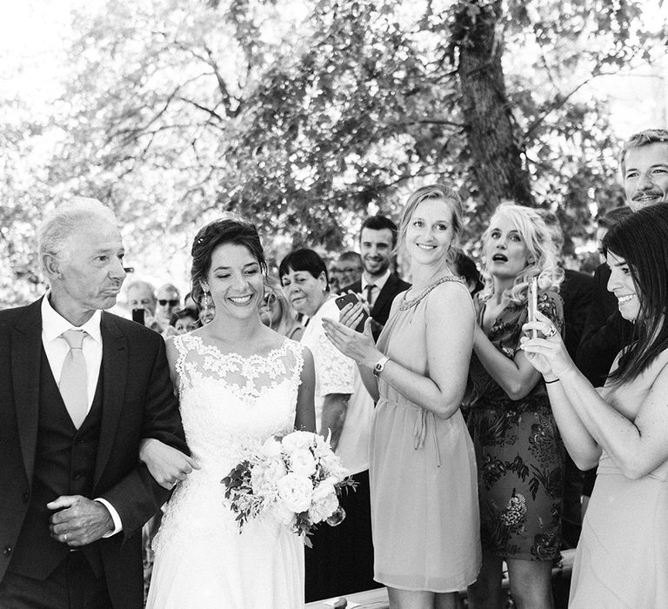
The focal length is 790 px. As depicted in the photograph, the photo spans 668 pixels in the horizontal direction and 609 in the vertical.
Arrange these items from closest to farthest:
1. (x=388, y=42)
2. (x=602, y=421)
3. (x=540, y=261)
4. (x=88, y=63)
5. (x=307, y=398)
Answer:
(x=602, y=421) → (x=307, y=398) → (x=540, y=261) → (x=388, y=42) → (x=88, y=63)

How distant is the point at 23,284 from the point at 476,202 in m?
8.38

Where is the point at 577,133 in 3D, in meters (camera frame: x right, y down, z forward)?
(2.64, -1.85, 8.58)

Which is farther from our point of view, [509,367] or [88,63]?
[88,63]

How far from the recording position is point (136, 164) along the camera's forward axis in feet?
44.4

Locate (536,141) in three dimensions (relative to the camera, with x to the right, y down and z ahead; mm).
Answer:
(2190, -1766, 8578)

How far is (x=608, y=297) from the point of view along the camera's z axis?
4.18m

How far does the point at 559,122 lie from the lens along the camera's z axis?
28.3ft

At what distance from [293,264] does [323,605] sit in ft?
7.76

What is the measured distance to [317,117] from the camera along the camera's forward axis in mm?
8703

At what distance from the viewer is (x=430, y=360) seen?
356 cm

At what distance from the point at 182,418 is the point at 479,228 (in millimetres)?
5794

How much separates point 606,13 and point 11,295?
33.5ft

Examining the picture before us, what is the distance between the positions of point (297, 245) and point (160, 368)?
18.8 ft

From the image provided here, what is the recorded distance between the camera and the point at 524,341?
2.84 metres

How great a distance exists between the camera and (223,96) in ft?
48.7

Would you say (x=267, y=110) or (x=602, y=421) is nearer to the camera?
(x=602, y=421)

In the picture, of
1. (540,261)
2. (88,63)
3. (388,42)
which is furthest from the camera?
(88,63)

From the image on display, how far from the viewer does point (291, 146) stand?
874 centimetres

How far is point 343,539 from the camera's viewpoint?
530cm

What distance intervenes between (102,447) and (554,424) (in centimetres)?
214

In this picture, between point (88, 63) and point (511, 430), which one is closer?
point (511, 430)

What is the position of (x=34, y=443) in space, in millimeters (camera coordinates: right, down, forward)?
(-1030, 477, 2723)
